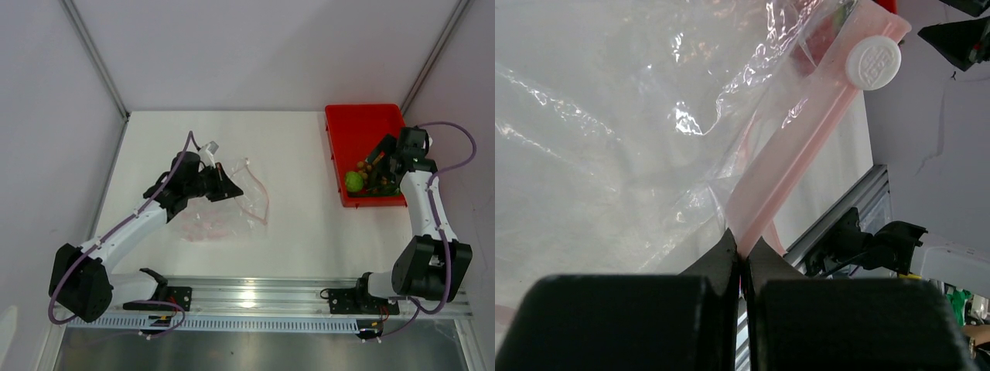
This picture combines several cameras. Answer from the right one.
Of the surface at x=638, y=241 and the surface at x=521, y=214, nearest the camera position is the surface at x=521, y=214.
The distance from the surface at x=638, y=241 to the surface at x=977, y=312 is 151.5 centimeters.
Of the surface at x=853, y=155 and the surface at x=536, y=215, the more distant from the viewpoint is the surface at x=853, y=155.
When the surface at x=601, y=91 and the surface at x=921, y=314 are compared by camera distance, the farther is the surface at x=601, y=91.
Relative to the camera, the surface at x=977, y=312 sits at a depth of 123.9 centimeters.
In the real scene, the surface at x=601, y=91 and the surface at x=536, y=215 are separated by 11.9 centimeters, point to point.
